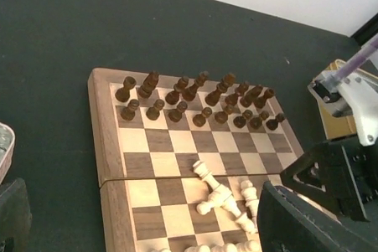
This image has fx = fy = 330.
gripper pushed 10 centimetres where it points... still short of the board near (x=110, y=172)?
1. No
2. Yes
Answer: 2. Yes
Which direction, left or right, aligns the end effector with the board near (x=110, y=172)?
1. right
2. left
Answer: 2. left
